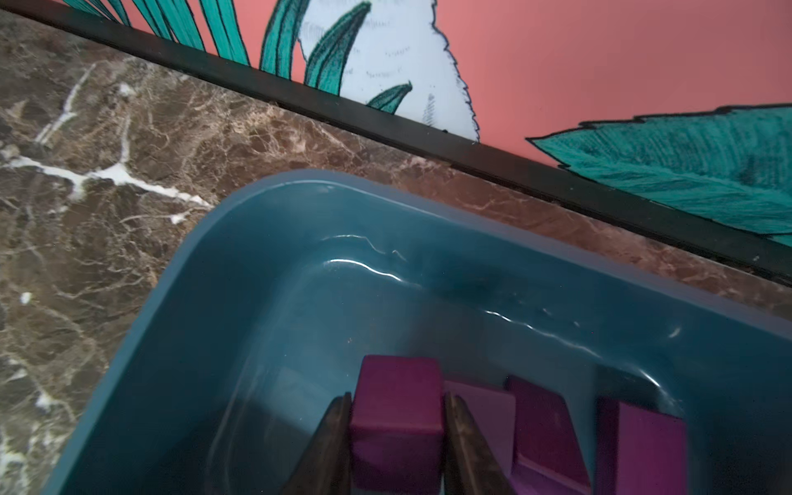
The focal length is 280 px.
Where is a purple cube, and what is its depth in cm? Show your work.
Position in the image: (397, 411)
Edge pixels: (350, 422), (443, 427)
Span in the image = √((443 - 350)² + (427 - 422)²) = 93 px
Physical span ≈ 2.7 cm
Distance = focal length · physical span / span in the image = 280 · 2.7 / 93 = 8.1 cm
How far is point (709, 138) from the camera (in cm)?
14.9
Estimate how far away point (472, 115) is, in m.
0.195
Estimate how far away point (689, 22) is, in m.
0.116
